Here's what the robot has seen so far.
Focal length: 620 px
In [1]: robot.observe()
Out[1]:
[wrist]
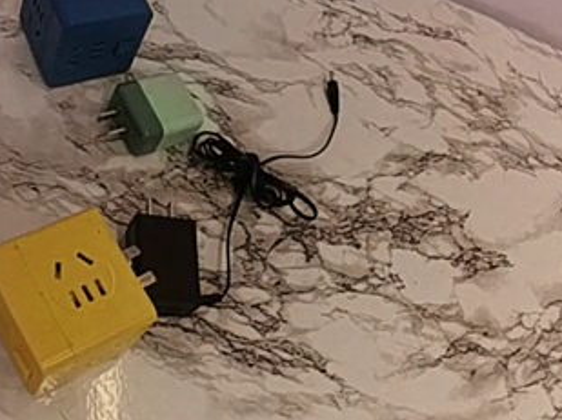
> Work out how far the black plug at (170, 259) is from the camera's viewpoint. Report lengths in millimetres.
about 307 millimeters
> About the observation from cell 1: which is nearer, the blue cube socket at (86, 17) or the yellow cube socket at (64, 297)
the yellow cube socket
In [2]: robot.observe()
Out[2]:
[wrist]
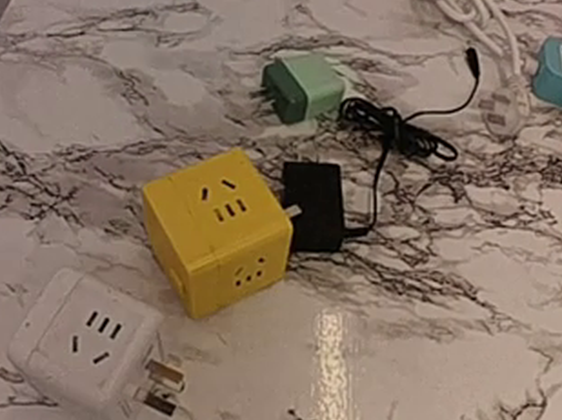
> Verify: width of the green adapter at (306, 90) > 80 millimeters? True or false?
false
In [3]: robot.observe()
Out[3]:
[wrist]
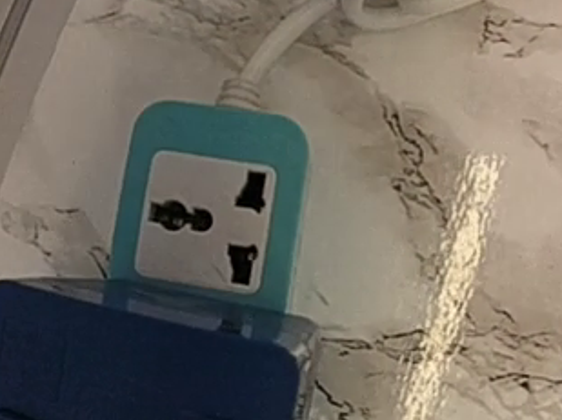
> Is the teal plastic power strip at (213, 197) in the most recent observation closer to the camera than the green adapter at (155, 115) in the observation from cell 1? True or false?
true
